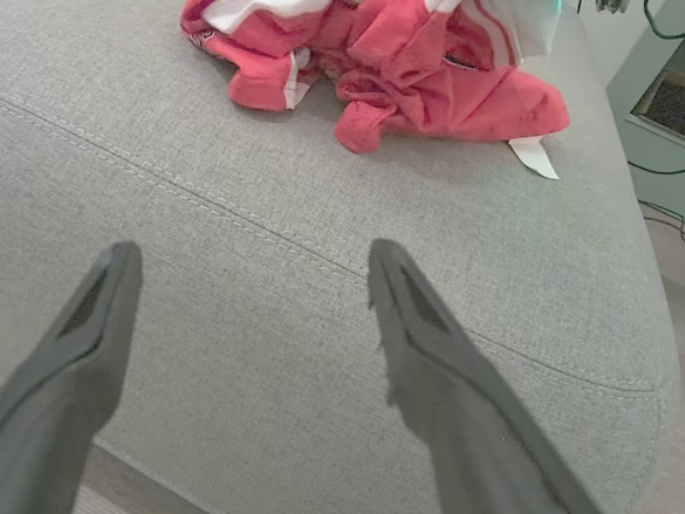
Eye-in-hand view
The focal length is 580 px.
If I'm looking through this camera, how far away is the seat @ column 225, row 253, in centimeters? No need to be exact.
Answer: 32
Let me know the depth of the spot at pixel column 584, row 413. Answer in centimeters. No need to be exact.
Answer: 32
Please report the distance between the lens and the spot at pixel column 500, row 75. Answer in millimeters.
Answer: 379
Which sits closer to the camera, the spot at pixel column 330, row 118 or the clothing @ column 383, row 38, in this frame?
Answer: clothing @ column 383, row 38
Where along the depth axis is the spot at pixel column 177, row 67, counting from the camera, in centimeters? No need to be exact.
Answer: 37
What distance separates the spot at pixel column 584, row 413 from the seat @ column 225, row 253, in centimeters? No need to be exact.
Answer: 21
